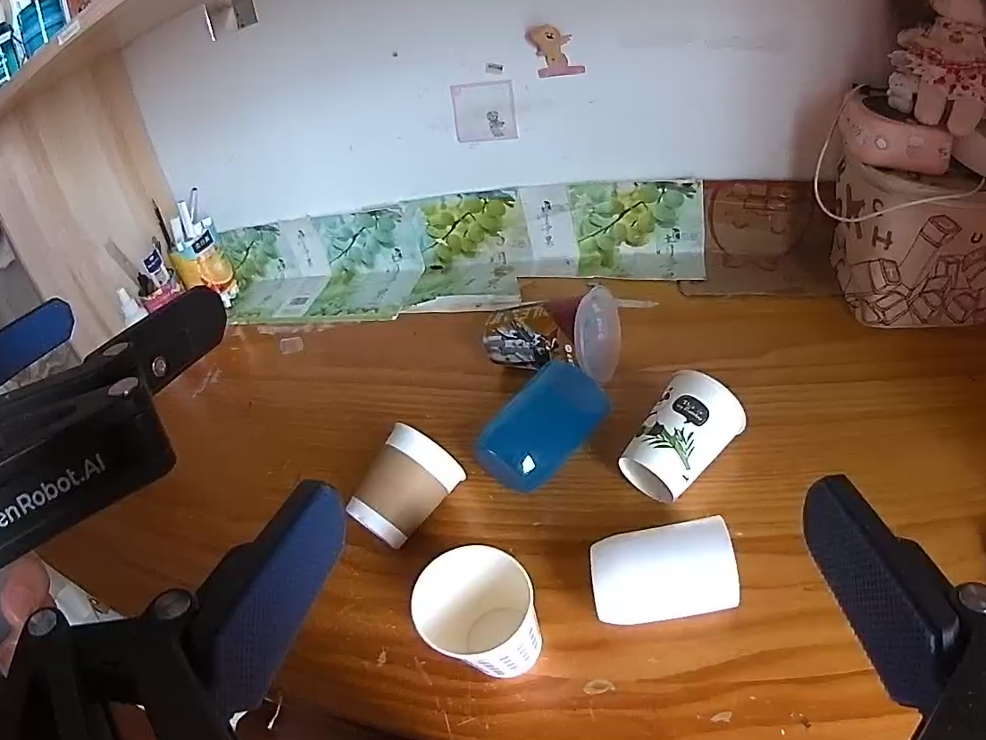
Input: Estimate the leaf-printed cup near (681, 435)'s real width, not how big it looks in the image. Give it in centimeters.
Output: The leaf-printed cup near (681, 435): about 6.1 cm.
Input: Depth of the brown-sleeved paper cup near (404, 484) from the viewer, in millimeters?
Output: Close to 384 mm.
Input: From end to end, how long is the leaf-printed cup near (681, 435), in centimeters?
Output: Maybe 10.4 cm.
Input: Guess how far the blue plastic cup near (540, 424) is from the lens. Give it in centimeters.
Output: About 41.7 cm.
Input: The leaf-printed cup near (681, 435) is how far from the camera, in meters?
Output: 0.385 m or so.
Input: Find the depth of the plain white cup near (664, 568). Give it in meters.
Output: It's about 0.309 m away.
